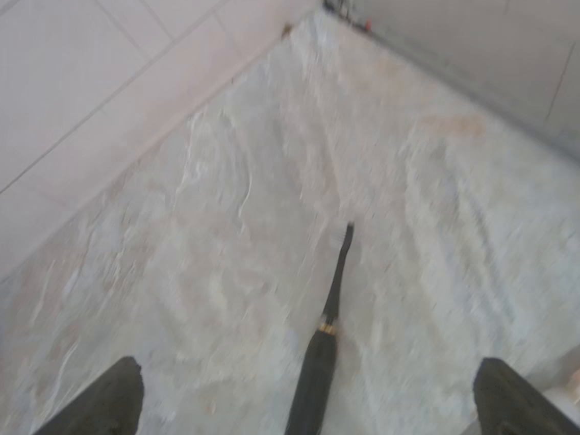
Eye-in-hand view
Tool tip up/down in camera frame to the black toothbrush - down
